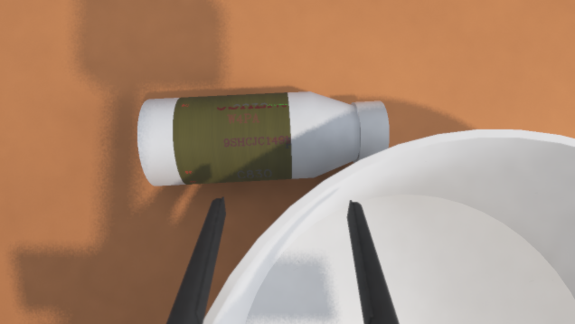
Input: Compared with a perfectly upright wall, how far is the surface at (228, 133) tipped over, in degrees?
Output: 80
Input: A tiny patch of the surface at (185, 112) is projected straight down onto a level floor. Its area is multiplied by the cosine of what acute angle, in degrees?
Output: 20
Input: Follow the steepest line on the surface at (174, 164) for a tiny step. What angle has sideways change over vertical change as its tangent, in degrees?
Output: 46
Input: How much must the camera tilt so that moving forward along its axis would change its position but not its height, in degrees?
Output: 78
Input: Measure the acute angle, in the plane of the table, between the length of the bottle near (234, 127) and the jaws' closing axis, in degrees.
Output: 5
